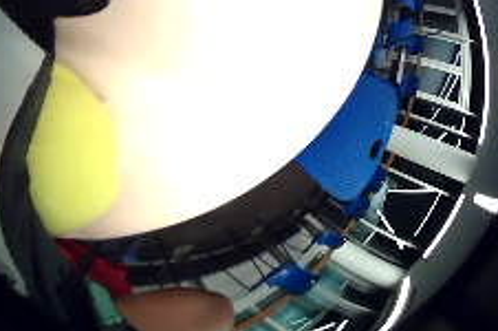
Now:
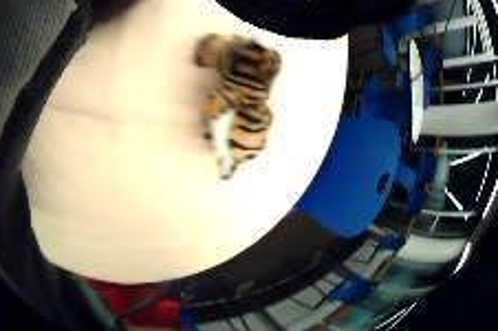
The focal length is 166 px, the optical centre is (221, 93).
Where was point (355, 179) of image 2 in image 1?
[363, 130]
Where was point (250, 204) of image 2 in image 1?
[328, 54]
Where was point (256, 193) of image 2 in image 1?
[336, 41]
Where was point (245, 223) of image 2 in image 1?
[314, 92]
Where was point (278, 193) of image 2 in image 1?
[345, 67]
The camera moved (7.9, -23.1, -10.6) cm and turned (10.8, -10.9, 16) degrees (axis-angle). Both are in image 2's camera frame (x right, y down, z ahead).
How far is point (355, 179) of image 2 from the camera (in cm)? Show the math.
Match in image 1: (363, 130)
Lens distortion: too large to triangulate
Depth by eye ≈ 39.1 cm
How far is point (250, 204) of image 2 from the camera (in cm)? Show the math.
Match in image 1: (328, 54)
Lens distortion: too large to triangulate
Depth by eye ≈ 24.3 cm
